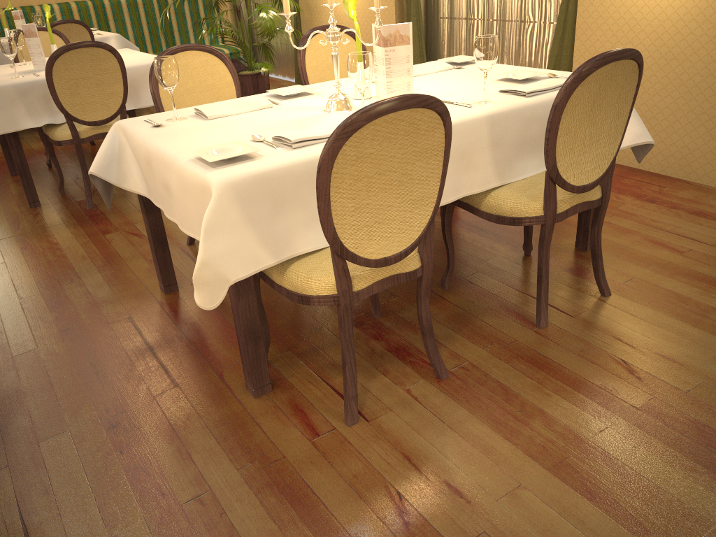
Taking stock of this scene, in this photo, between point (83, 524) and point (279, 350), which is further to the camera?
point (279, 350)

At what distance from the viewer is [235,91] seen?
3.03 m

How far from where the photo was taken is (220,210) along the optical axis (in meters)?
1.66

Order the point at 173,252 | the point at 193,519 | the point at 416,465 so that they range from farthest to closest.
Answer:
the point at 173,252 > the point at 416,465 > the point at 193,519

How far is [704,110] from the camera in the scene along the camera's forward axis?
3.31 m

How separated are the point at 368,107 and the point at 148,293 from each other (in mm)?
1661

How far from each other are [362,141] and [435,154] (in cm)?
27

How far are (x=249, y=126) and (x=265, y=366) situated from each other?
0.83m

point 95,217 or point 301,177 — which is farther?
point 95,217

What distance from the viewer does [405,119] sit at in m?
1.54

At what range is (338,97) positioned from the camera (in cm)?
227

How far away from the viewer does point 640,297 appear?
242 centimetres

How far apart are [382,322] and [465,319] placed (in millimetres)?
314

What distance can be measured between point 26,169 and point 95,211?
0.52m

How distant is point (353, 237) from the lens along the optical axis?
64.9 inches

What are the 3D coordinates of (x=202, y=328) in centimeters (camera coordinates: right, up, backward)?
(-61, -24, -243)

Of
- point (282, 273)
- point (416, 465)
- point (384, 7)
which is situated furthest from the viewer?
point (384, 7)

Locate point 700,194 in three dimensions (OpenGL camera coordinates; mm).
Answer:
(1832, 398, -3318)

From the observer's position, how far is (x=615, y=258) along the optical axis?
2.72 m

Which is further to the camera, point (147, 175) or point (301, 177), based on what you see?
point (147, 175)

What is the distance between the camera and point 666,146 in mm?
3555

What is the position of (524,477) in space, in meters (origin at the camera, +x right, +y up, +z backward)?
(0.44, -0.55, -1.64)

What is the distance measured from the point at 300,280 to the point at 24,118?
273 centimetres
